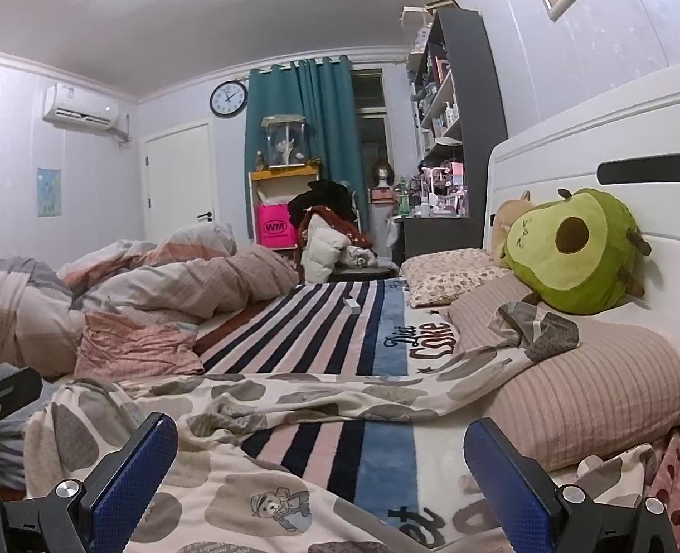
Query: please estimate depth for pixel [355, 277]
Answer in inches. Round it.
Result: 87 in.
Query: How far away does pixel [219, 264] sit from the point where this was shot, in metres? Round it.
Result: 1.07 m.
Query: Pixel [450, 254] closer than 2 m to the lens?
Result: Yep.
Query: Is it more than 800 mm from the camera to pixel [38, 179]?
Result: Yep.
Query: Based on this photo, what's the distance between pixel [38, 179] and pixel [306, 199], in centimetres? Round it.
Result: 227 cm.
